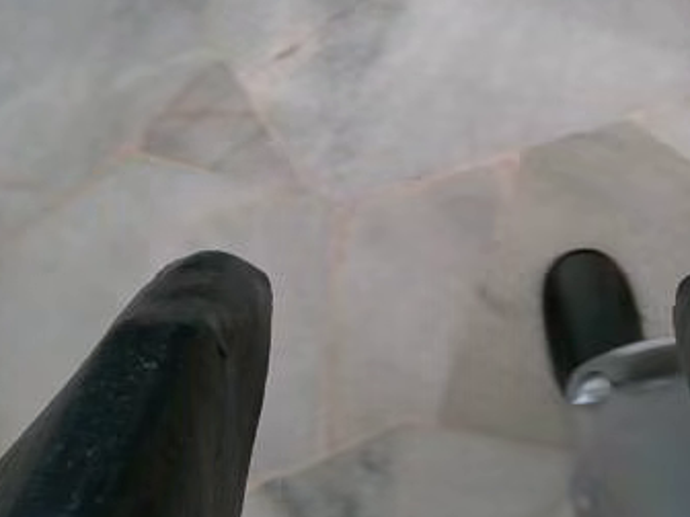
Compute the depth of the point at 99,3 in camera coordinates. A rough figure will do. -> About 69 centimeters from the camera.
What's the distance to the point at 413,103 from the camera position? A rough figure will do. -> Depth: 64 centimeters.
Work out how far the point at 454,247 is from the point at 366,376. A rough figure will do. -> That's roughly 12 centimeters.
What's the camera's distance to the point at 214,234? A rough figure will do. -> The camera is 67 centimeters from the point at 214,234.
